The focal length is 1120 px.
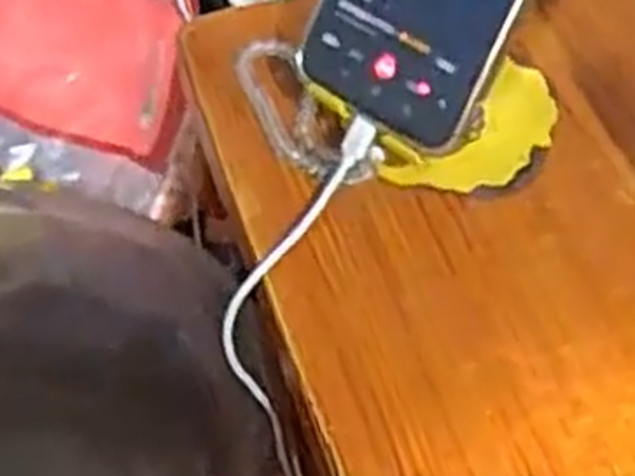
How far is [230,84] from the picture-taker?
48.6cm

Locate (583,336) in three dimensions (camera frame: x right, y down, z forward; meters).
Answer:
(0.100, 0.037, 0.422)

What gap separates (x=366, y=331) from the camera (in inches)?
16.67

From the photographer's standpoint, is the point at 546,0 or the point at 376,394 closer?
the point at 376,394

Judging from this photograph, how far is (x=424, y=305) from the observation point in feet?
1.409

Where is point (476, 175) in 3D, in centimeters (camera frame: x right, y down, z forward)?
(6.7, -2.6, 46.8)

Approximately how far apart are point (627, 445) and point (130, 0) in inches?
24.71

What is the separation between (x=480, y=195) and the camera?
1.520 feet

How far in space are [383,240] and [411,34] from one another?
0.272 ft

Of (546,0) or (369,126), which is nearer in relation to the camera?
(369,126)

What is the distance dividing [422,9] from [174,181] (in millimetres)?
377

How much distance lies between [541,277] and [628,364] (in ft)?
0.158

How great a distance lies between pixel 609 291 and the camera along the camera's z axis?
43.4cm

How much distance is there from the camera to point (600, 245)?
448 millimetres

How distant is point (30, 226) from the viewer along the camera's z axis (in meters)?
0.708

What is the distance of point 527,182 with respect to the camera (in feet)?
1.530

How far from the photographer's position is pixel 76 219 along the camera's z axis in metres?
0.706

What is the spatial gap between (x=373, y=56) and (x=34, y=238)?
1.144ft

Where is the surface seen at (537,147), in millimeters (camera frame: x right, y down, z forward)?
(95, -39, 478)

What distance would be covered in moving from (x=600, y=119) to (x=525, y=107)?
0.035 metres
